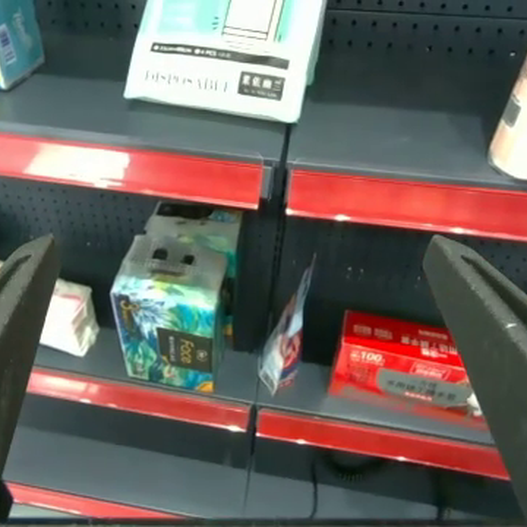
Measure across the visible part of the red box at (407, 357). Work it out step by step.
True size ≈ 10.6 cm
Endpoints: (401, 397), (413, 323)
Size in the image = √((413 - 401)² + (397 - 323)²) = 75 px
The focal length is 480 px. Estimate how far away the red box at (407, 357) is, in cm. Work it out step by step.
Depth = focal length · true size / size in the image = 480 · 10.6 / 75 = 67.8 cm
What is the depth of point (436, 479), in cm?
98.4
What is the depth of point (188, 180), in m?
0.434
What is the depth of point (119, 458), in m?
0.998
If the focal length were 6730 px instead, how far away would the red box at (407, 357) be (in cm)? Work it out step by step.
Depth = focal length · true size / size in the image = 6730 · 10.6 / 75 = 951.2 cm
